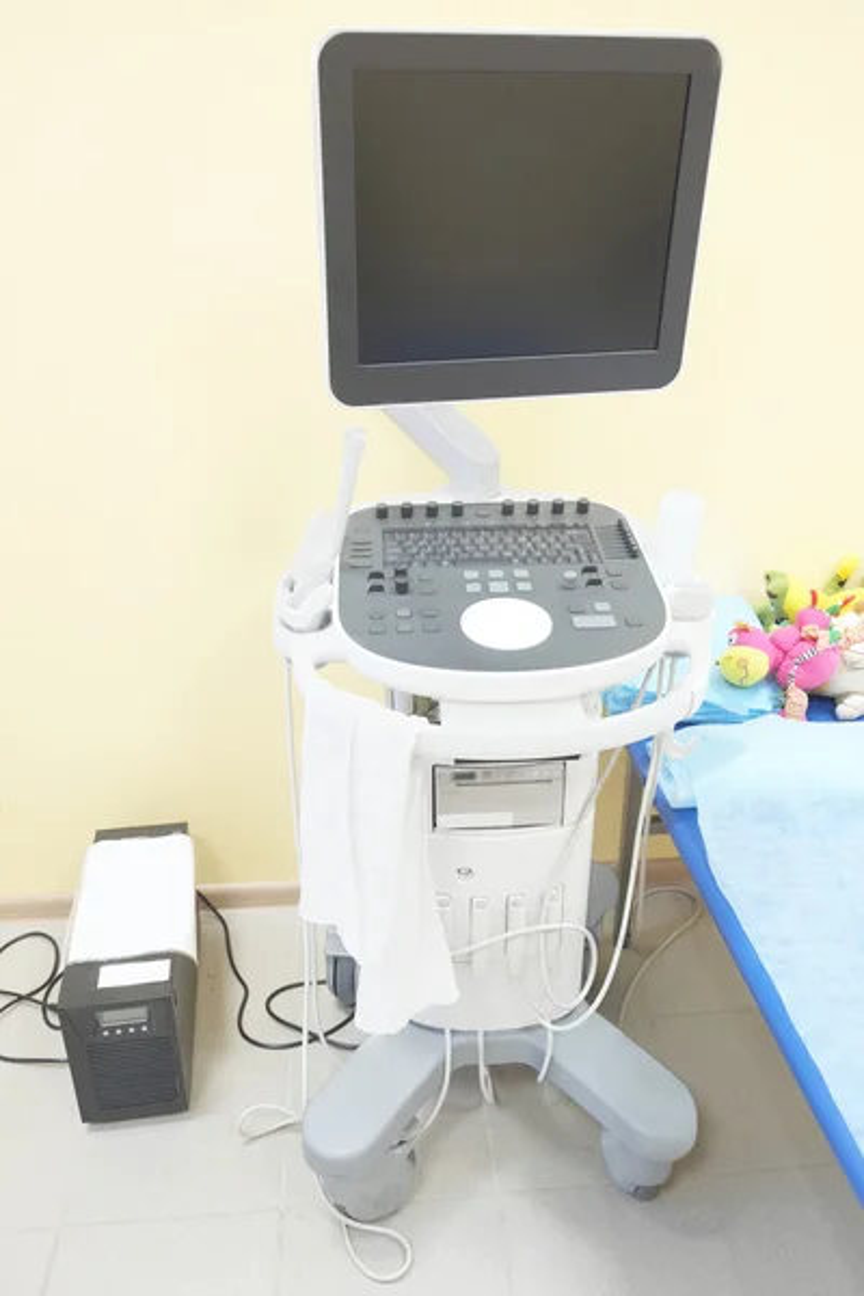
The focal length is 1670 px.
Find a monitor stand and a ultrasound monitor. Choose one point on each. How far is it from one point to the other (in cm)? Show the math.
Monitor stand: at (452, 448), depth ≈ 222.8 cm
Ultrasound monitor: at (510, 210), depth ≈ 202.5 cm
Offset in the image plane ≈ 27.2 cm
Depth offset = 222.8 - 202.5 = 20.3 cm
Straight-line distance = √(offset in the image plane² + depth offset²) = √(27.2² + 20.3²) = 33.9 cm
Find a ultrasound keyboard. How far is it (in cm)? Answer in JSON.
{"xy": [497, 562], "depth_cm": 211.1}
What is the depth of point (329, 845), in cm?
201.9
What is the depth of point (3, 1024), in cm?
269.7
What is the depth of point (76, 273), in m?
2.380
